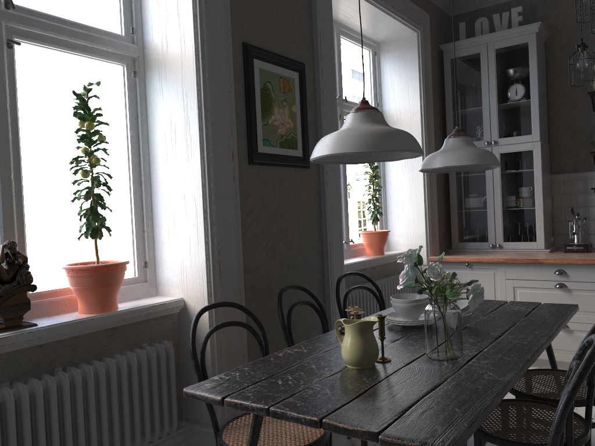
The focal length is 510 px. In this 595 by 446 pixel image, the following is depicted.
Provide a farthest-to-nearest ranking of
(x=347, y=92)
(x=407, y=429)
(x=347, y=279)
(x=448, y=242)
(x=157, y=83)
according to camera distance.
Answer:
1. (x=347, y=92)
2. (x=448, y=242)
3. (x=347, y=279)
4. (x=157, y=83)
5. (x=407, y=429)

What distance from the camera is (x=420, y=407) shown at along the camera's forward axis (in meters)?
1.42

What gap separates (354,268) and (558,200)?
2070 mm

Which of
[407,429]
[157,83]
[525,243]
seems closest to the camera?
[407,429]

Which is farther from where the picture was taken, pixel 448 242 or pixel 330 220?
pixel 448 242

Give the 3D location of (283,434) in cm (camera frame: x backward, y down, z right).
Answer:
(-196, 81, -14)

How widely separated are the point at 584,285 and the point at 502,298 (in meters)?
0.60

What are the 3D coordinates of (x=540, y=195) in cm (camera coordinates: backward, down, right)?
(-429, -23, 184)

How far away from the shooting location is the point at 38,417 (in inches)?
72.4

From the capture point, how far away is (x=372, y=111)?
166 centimetres

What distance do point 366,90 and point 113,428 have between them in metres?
10.5

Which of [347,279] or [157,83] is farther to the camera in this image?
[347,279]

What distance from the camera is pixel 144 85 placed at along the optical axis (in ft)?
8.35

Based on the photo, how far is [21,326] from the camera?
6.18ft

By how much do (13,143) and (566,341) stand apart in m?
3.72

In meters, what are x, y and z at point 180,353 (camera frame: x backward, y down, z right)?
(-2.49, 0.63, -0.67)

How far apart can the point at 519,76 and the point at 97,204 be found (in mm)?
3586

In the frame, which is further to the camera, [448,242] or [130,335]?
[448,242]

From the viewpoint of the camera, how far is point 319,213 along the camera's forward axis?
3.12 meters

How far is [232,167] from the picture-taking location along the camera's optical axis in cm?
247

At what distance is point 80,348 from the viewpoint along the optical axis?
6.83 feet

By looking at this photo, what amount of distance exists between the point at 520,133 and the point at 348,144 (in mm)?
3285

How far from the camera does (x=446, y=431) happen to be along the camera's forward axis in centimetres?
127
